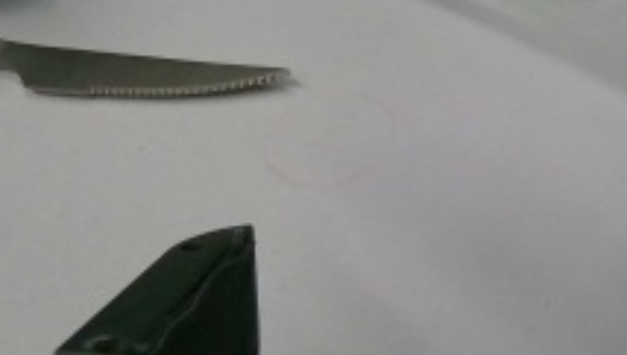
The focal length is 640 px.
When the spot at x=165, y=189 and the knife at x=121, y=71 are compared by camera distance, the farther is the knife at x=121, y=71.
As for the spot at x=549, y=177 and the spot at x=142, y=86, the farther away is the spot at x=142, y=86.
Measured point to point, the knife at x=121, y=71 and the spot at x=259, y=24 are 5cm apart.
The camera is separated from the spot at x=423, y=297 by 15cm.
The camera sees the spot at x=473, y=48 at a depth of 20cm.
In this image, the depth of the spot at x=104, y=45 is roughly 26cm.
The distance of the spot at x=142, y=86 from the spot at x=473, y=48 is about 11cm.
